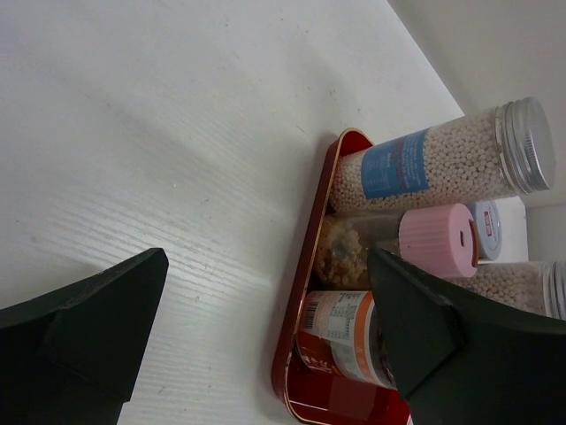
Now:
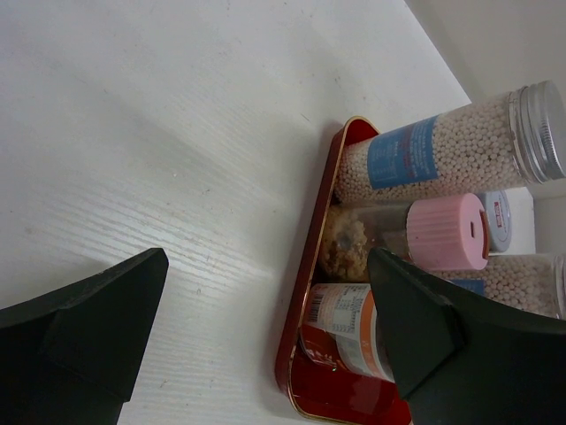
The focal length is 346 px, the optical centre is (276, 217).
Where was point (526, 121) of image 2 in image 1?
[511, 135]
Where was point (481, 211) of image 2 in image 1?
[470, 220]
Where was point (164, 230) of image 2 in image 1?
[164, 239]
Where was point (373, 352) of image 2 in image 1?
[367, 358]
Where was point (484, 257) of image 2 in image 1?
[473, 265]
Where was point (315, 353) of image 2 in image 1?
[310, 359]
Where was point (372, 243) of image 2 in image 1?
[366, 251]
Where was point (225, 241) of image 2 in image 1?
[222, 249]
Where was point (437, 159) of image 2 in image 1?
[428, 171]
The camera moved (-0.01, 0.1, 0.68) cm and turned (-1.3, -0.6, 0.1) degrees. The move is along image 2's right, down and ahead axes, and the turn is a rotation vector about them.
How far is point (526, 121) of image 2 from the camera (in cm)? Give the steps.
Match in image 1: (511, 135)
Lens distortion: small
Corrected for the turn = (511, 135) rotated by (1.3, 0.6, -0.1) degrees = (518, 126)
Shift in x = 518 - 526 = -8 px, too small to triangulate
Estimated depth ~ 18.5 cm
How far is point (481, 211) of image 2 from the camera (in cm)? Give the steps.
Match in image 1: (470, 220)
Lens distortion: small
Corrected for the turn = (470, 220) rotated by (1.3, 0.6, -0.1) degrees = (475, 212)
Shift in x = 475 - 481 = -6 px, too small to triangulate
Estimated depth ~ 21.5 cm
